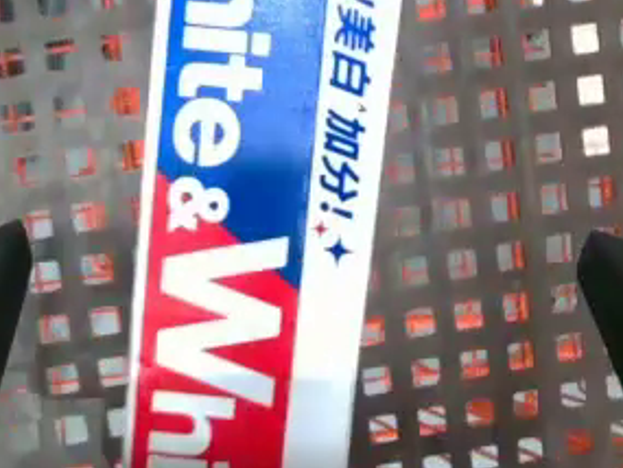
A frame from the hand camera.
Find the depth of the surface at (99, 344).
14.9 cm
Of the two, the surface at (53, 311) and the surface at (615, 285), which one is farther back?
The surface at (53, 311)
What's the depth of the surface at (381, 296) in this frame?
15.8 cm
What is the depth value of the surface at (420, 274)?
16.0 cm
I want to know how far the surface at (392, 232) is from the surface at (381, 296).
1.4 cm
